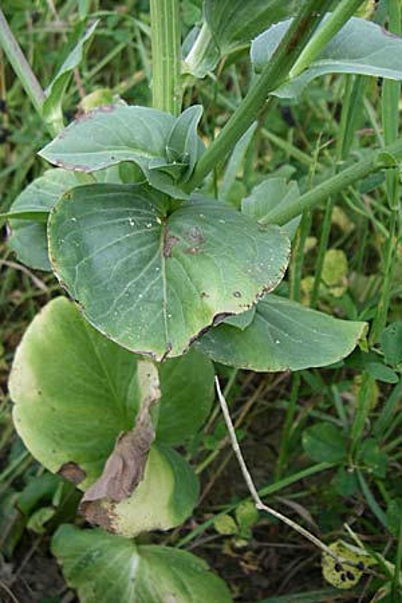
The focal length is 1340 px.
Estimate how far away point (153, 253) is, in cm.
58.8
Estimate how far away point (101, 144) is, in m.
0.562
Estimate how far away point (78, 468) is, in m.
0.680
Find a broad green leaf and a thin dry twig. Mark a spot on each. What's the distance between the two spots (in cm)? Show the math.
Broad green leaf: at (160, 263), depth ≈ 58.5 cm
Thin dry twig: at (256, 493), depth ≈ 60.3 cm
Gap across the image ≈ 11.2 cm
Depth gap = 60.3 - 58.5 = 1.8 cm
Total distance = √(gap across the image² + depth gap²) = √(11.2² + 1.8²) = 11.3 cm
